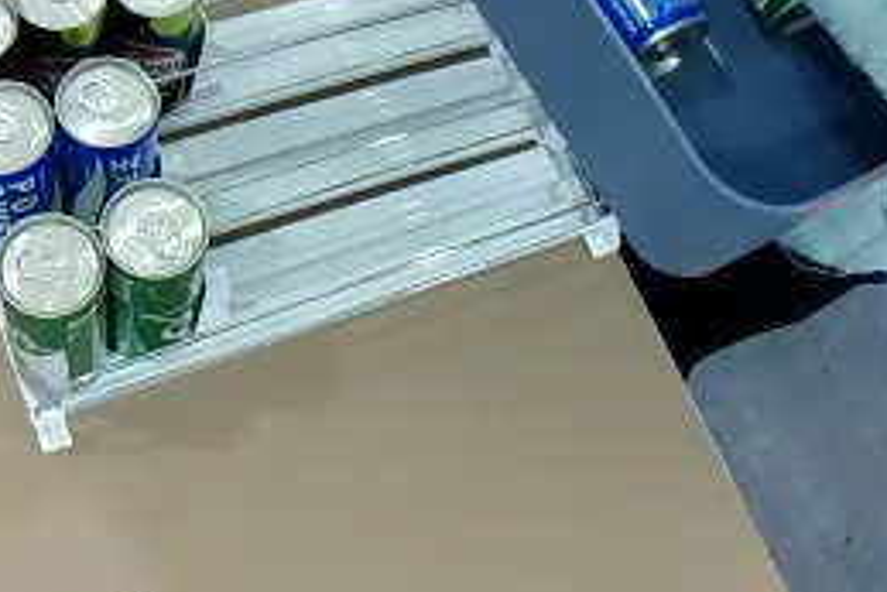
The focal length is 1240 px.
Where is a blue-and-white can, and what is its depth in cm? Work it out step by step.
Pixel: (107, 100)
Opposite edges: (59, 142), (155, 142)
Span in pixels = 155 - 59 = 96 px
Actual span ≈ 4.8 cm
Depth = focal length · actual span / span in pixels = 1240 · 4.8 / 96 = 62.0 cm
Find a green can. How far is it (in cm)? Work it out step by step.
Pixel: (155, 227)
Opposite edges: (107, 271), (203, 263)
Span in pixels = √((203 - 107)² + (271 - 263)²) = 96 px
Actual span ≈ 4.6 cm
Depth = focal length · actual span / span in pixels = 1240 · 4.6 / 96 = 59.4 cm
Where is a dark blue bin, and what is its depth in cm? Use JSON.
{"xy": [755, 94], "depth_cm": 67.2}
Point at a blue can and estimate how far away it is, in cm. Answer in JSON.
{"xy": [1, 124], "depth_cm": 56.9}
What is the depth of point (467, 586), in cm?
68.7
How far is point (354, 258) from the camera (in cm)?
73.9
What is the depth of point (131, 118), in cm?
58.8
